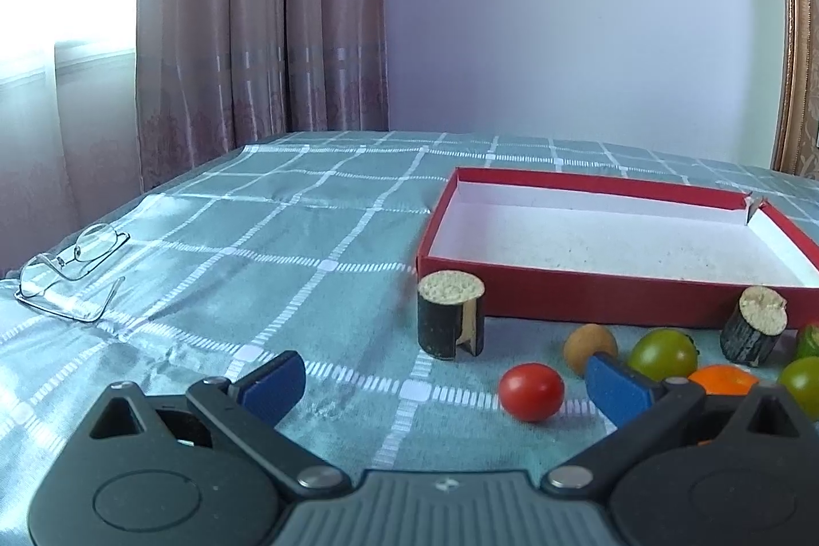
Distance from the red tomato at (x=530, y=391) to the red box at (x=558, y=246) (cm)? 17.2
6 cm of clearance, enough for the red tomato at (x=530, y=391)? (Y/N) Y.
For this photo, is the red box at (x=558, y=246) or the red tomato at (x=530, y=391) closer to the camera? red tomato
